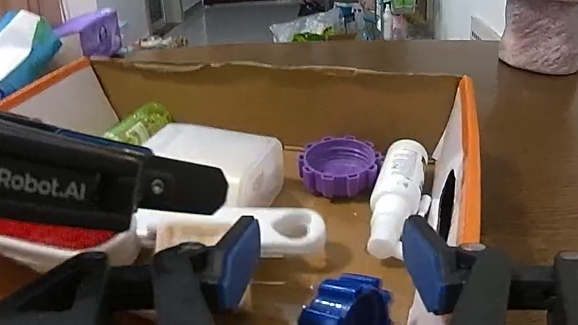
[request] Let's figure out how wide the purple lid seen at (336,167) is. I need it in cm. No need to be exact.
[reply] ~5 centimetres
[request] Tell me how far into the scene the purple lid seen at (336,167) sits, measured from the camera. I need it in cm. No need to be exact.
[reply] ~29 centimetres
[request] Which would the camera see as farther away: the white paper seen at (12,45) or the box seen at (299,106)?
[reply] The white paper
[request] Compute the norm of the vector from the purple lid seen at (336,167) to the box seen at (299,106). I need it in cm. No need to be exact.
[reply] ~6 centimetres
